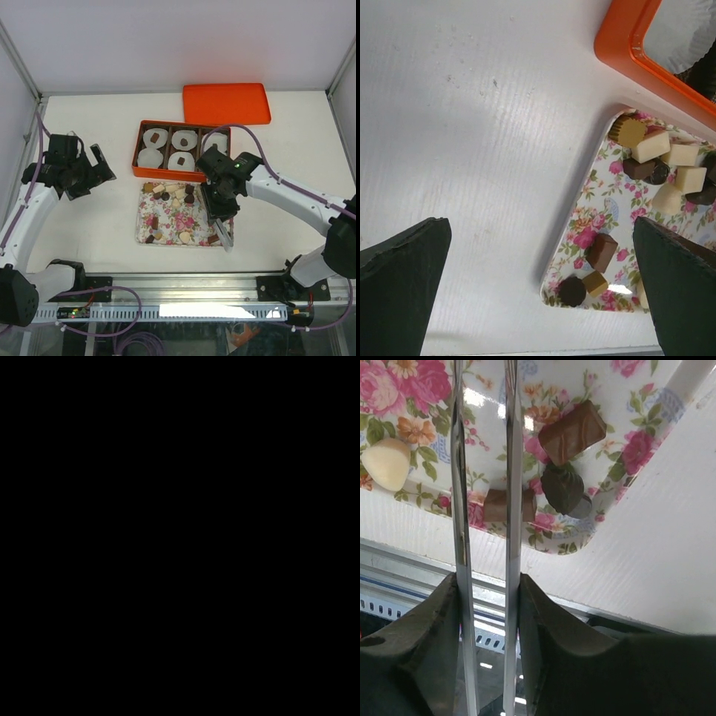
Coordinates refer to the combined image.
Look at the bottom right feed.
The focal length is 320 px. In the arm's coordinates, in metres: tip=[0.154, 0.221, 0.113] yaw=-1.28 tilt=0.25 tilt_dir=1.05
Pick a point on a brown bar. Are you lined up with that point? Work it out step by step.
Brown bar: at (572, 431)
Spot straight below the gripper: (515, 478)
Error right in the image ≈ 0.033 m
Error up in the image ≈ 0.042 m
Image right, in the arm's axes = (cos(yaw), sin(yaw)) = (cos(-1.28), sin(-1.28)) = (0.287, -0.958)
Image up, in the arm's axes = (-sin(yaw), cos(yaw)) = (0.958, 0.287)
Move = error right · image right + error up · image up = 0.033 · (0.287, -0.958) + 0.042 · (0.958, 0.287) = (0.050, -0.020) m
Goal = tip + move = (0.154, 0.221) + (0.050, -0.020) = (0.204, 0.201) m
Distance to move = √(0.050² + (-0.020)²) = 0.054 m
Lined up (within 0.02 m)? 0.054 ≥ 0.02, so no
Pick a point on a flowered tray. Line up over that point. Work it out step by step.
Flowered tray: at (401, 434)
Spot straight below the gripper: (515, 478)
Error right in the image ≈ -0.077 m
Error up in the image ≈ 0.028 m
Image right, in the arm's axes = (cos(yaw), sin(yaw)) = (cos(-1.28), sin(-1.28)) = (0.287, -0.958)
Image up, in the arm's axes = (-sin(yaw), cos(yaw)) = (0.958, 0.287)
Move = error right · image right + error up · image up = -0.077 · (0.287, -0.958) + 0.028 · (0.958, 0.287) = (0.005, 0.082) m
Goal = tip + move = (0.154, 0.221) + (0.005, 0.082) = (0.159, 0.303) m
Distance to move = √(0.005² + 0.082²) = 0.082 m
Already lined up (within 0.02 m)? 0.082 ≥ 0.02, so no
